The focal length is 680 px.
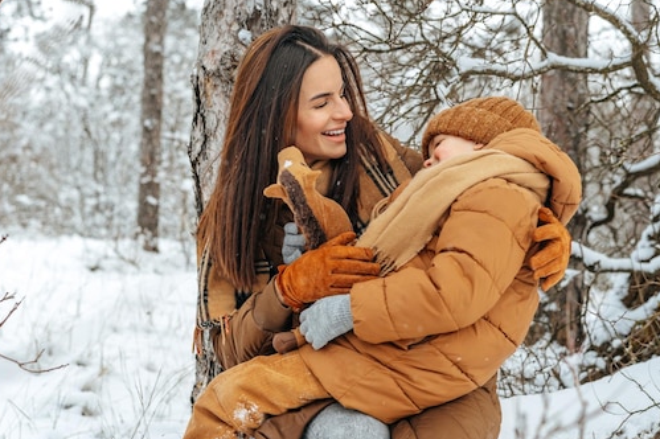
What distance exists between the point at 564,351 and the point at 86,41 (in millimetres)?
10630

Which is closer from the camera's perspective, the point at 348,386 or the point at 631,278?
the point at 348,386

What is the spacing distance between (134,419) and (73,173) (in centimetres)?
1497

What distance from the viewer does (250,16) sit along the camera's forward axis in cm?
300

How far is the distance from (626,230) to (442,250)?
14.9 ft

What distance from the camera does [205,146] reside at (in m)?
3.06

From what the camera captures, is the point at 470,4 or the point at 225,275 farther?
the point at 470,4

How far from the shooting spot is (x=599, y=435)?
9.15ft

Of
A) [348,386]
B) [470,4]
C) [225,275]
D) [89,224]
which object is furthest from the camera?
[89,224]

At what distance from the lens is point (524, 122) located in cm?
228

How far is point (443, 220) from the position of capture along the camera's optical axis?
2.05 m

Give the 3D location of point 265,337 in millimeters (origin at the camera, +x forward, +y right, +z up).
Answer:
(2273, -217, -397)

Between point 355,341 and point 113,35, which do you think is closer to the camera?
point 355,341

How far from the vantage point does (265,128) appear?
8.21 feet

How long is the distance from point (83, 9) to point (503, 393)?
359cm

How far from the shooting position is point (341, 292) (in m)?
2.07

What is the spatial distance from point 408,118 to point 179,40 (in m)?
14.1

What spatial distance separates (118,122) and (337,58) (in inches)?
581

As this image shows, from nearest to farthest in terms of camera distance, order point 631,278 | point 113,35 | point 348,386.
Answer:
point 348,386 < point 631,278 < point 113,35

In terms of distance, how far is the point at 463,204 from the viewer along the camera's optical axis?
1.96m

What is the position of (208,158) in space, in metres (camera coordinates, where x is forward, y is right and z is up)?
(3.06, -0.55, 0.28)

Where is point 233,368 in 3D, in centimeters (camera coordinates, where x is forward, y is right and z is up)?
(223, -32, -49)

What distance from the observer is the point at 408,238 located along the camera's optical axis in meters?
2.06
